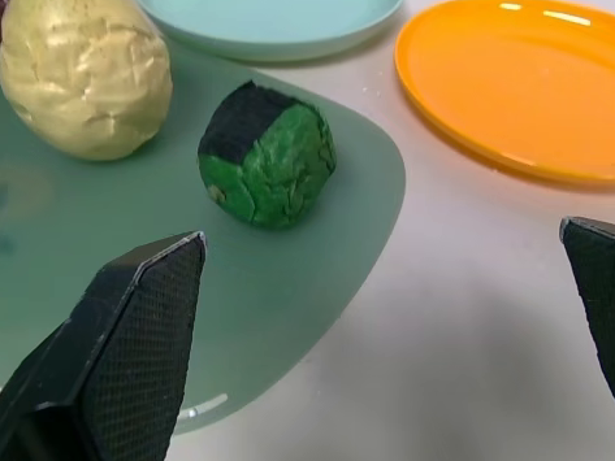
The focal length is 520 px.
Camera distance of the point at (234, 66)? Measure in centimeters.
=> 31.8
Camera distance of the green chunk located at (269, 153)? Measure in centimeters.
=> 20.2
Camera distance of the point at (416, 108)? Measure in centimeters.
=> 29.5
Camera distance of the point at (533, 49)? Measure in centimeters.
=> 34.7
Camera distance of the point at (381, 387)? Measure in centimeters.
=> 18.4
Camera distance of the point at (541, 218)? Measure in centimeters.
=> 24.0
